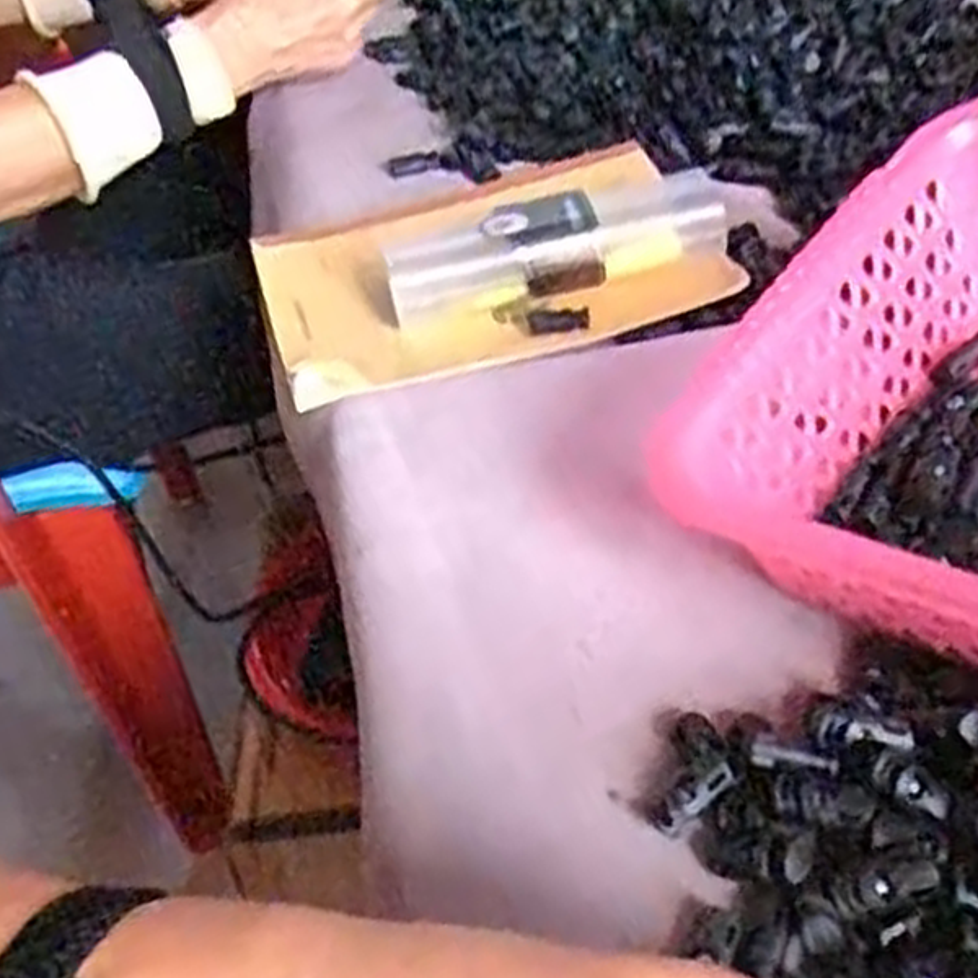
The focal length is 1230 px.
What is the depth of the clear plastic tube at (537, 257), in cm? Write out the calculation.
Edges: (388, 285), (725, 201)
Real size ≈ 16.0 cm
Size in pixels = √((725 − 388)² + (285 − 201)²) = 347 px
Depth = focal length × real size ÷ size in pixels = 1230 × 16.0 ÷ 347 = 56.7 cm
